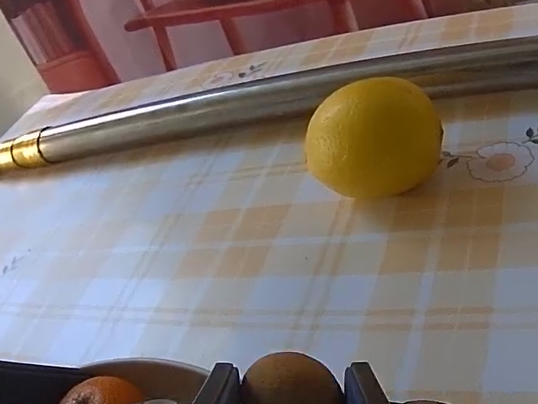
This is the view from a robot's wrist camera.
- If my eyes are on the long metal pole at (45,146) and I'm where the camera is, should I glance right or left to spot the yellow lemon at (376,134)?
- Right.
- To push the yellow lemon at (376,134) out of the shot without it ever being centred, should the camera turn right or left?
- Left.
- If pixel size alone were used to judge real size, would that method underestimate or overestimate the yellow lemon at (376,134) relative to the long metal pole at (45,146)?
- Overestimate.
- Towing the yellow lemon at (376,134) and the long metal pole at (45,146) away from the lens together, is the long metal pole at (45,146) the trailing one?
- No.
